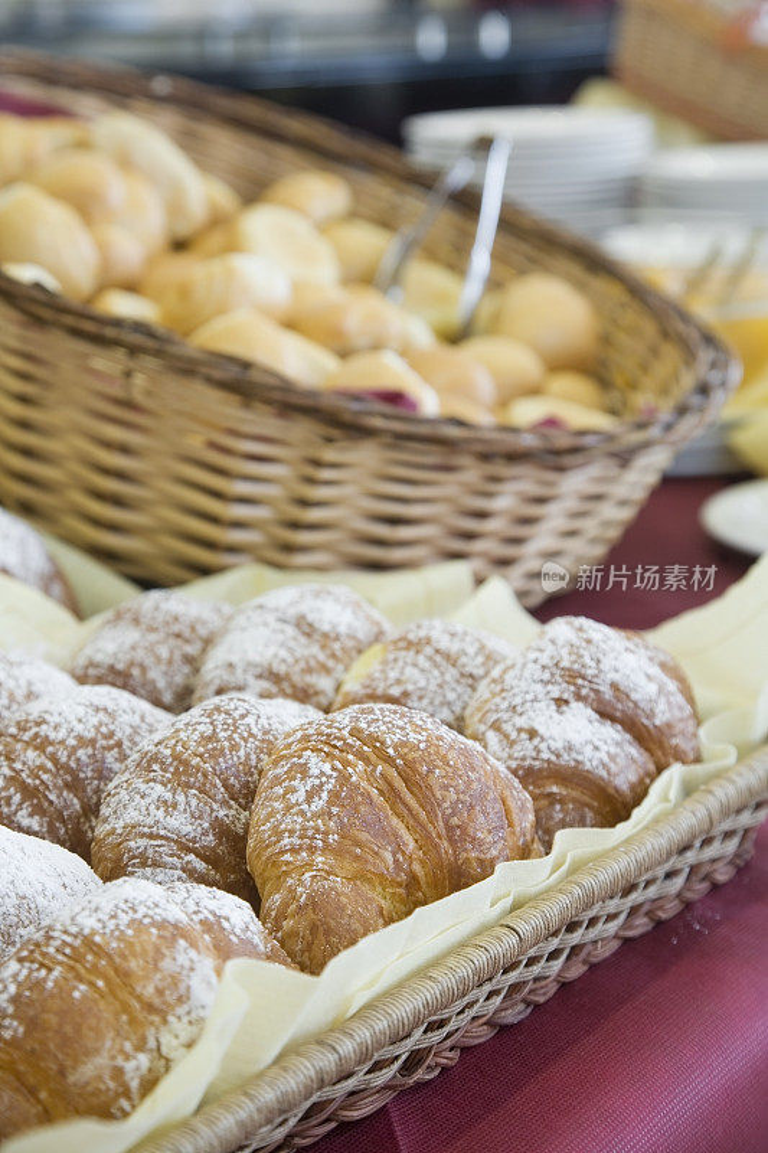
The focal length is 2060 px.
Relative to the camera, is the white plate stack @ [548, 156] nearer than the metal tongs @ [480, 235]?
No

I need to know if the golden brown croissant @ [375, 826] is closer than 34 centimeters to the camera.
No

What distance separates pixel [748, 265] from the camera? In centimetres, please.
139.0

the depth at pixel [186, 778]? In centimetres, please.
75.6

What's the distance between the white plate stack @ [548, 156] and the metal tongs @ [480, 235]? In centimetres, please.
32.4

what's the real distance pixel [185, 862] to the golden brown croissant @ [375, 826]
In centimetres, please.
7.3

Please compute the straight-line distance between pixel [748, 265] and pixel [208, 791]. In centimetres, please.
76.2

